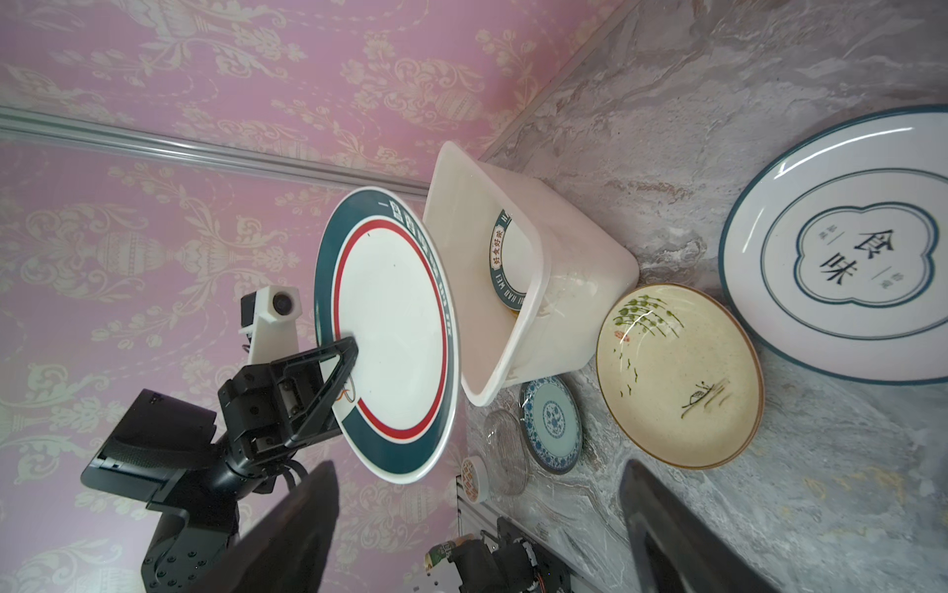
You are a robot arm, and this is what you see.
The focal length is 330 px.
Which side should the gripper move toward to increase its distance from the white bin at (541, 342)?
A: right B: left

B

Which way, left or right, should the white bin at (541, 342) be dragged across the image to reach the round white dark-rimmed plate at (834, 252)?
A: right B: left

A

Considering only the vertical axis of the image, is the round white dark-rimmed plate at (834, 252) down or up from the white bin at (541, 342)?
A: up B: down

A

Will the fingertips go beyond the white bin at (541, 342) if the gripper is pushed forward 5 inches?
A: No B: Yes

A

